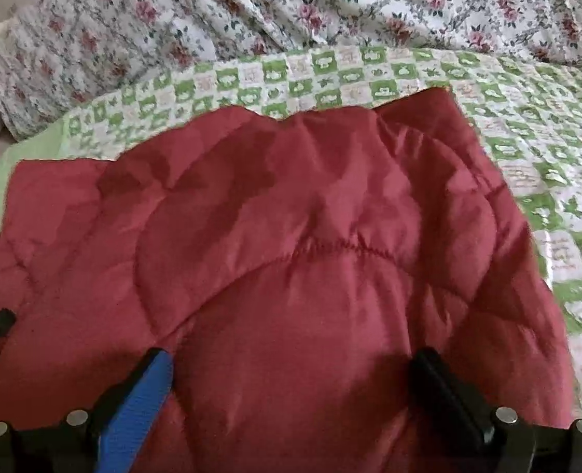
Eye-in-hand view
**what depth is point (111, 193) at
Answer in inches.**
Roughly 8.0 in.

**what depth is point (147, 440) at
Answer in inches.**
Roughly 3.4 in.

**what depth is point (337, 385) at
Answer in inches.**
Roughly 3.5 in.

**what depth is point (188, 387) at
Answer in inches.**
Roughly 3.8 in.

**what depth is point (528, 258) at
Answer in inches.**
Roughly 4.3 in.

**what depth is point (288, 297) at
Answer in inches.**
Roughly 4.4 in.

